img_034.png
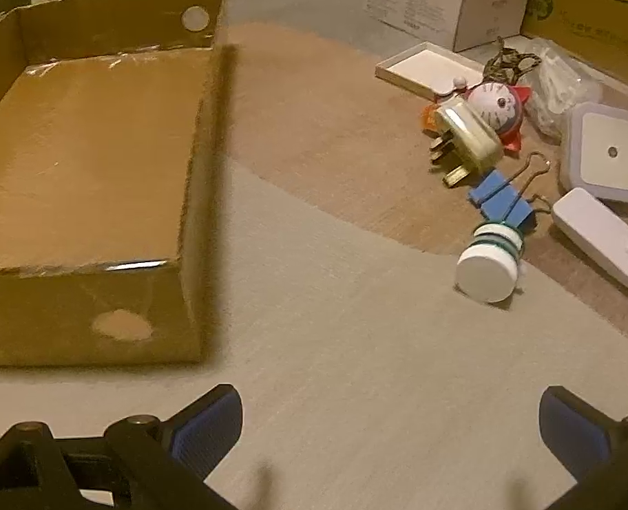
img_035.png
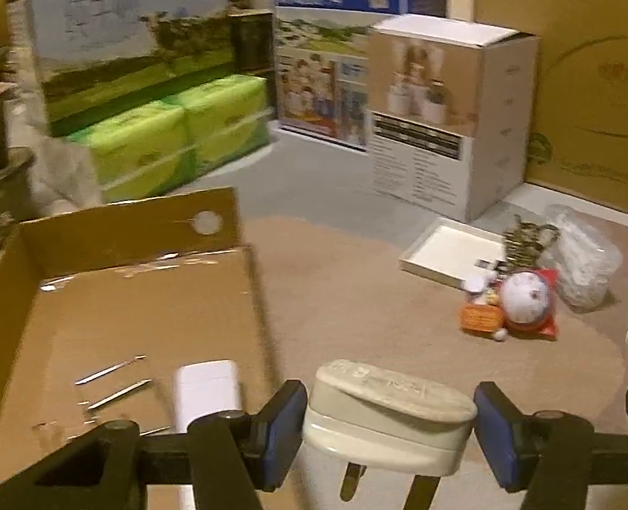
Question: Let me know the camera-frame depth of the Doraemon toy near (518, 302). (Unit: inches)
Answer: Roughly 13.4 inches

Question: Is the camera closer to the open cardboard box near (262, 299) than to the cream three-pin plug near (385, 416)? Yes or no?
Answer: No

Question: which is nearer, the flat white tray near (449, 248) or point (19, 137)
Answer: The flat white tray near (449, 248)

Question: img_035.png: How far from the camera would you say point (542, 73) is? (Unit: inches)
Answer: Roughly 19.3 inches

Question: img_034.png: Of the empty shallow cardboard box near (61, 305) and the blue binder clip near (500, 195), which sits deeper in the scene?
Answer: The blue binder clip

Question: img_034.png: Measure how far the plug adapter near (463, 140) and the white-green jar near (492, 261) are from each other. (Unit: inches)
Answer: Roughly 3.8 inches

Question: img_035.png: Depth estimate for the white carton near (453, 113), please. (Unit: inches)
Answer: Roughly 17.6 inches

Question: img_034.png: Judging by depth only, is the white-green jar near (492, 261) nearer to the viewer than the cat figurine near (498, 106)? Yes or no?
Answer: Yes

